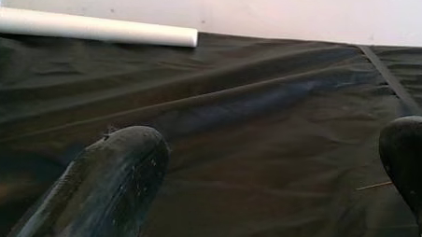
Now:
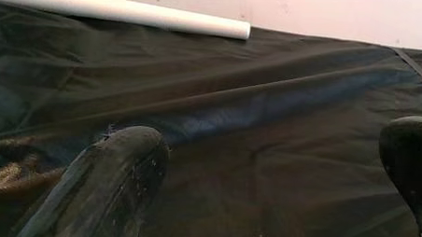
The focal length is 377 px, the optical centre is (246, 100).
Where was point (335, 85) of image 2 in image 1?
[274, 93]
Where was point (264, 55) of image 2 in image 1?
[208, 64]
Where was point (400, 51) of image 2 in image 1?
[367, 49]
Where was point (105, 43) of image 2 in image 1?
[28, 62]
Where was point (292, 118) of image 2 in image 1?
[202, 138]
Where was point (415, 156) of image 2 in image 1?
on the gripper
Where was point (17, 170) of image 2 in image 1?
out of view
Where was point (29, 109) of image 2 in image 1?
out of view
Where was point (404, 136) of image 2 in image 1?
on the gripper
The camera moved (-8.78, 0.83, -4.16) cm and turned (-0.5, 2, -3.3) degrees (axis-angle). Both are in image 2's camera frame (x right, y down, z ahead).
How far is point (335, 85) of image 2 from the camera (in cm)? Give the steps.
Match in image 1: (274, 93)
Lens distortion: small
Corrected for the turn = (274, 93) rotated by (0.5, -2, 3.3) degrees = (261, 91)
Disparity in x = 261 - 335 = -74 px
Pixels from centre = 261 - 246 = 15 px
Depth = (focal length · move right - pixels from centre · move ahead) / disparity = (377 · (-8.78) - 15 · (-4.16)) / (-74) = (-3310.06 - (-62.4)) / (-74) = -3247.66 / (-74) = 43.9 cm
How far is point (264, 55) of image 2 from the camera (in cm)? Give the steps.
Match in image 1: (208, 64)
Lens distortion: small
Corrected for the turn = (208, 64) rotated by (0.5, -2, 3.3) degrees = (197, 58)
Disparity in x = 197 - 264 = -67 px
Pixels from centre = 197 - 246 = -49 px
Depth = (focal length · move right - pixels from centre · move ahead) / disparity = (377 · (-8.78) - (-49) · (-4.16)) / (-67) = (-3310.06 - 203.84) / (-67) = -3513.9 / (-67) = 52.4 cm
